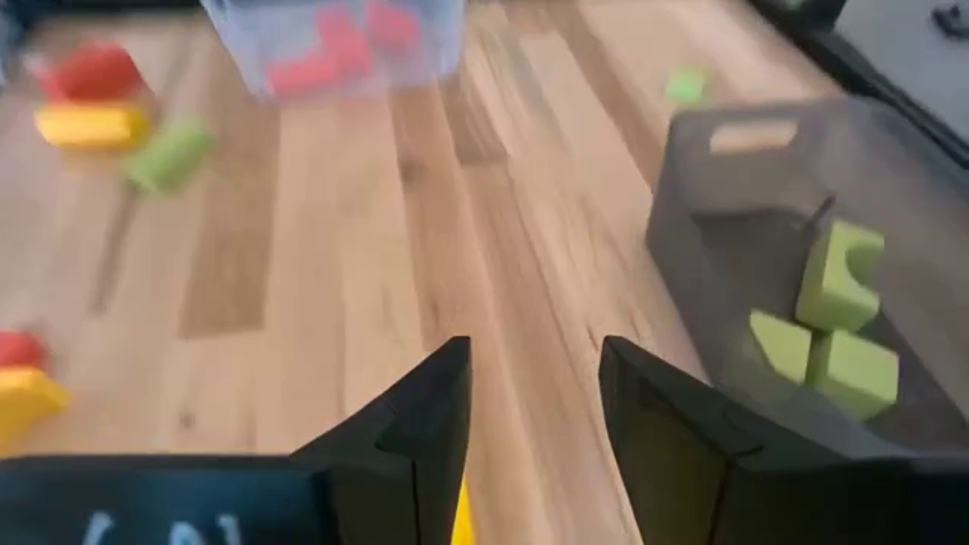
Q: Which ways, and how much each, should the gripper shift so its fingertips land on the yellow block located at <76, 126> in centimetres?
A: 30.5 cm to the left, 3.3 cm up and 26.3 cm forward in the gripper frame.
